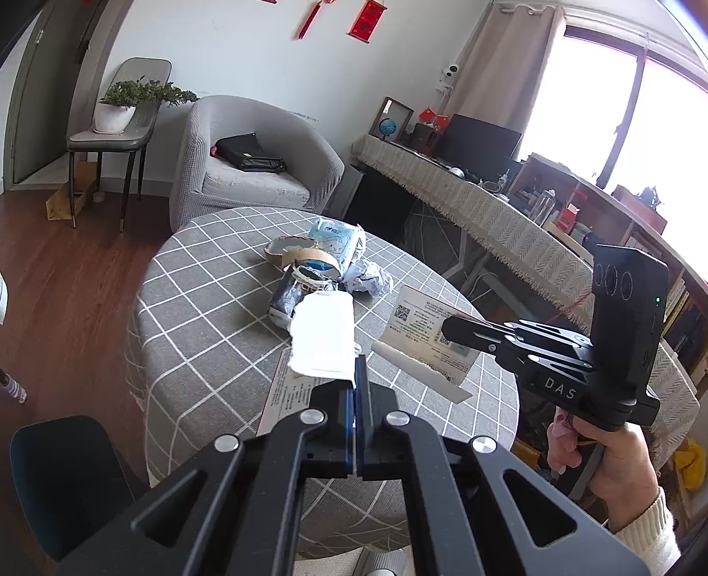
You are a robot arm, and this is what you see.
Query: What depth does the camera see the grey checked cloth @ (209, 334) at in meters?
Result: 0.203
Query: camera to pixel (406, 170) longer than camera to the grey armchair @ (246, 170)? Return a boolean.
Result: true
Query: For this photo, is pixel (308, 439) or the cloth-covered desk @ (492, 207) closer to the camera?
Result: pixel (308, 439)
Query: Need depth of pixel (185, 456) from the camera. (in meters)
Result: 0.138
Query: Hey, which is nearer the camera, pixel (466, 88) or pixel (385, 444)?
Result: pixel (385, 444)
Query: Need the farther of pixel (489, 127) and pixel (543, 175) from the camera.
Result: pixel (489, 127)
